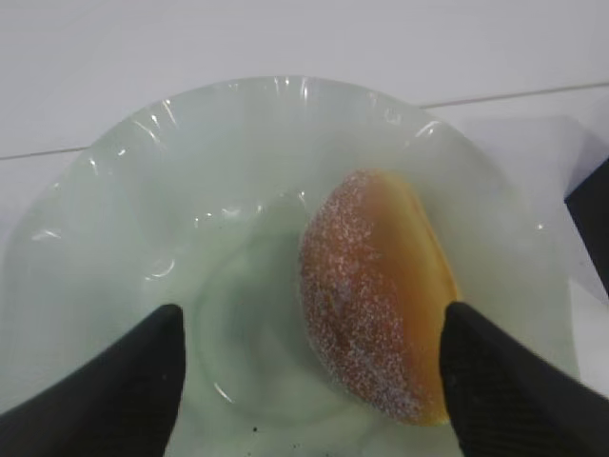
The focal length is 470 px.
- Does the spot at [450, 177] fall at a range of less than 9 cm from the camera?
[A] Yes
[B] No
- [B]
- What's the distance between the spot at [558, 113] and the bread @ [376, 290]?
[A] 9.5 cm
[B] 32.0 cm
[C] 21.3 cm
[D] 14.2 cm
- [C]
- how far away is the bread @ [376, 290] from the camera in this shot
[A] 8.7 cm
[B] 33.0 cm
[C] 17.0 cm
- [C]
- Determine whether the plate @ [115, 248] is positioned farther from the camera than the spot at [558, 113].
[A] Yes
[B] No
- [B]
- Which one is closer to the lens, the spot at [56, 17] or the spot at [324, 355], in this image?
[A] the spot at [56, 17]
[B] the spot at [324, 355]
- [B]
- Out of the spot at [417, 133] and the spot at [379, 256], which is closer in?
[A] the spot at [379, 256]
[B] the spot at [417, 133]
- [A]
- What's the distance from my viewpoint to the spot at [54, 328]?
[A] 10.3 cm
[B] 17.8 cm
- [B]
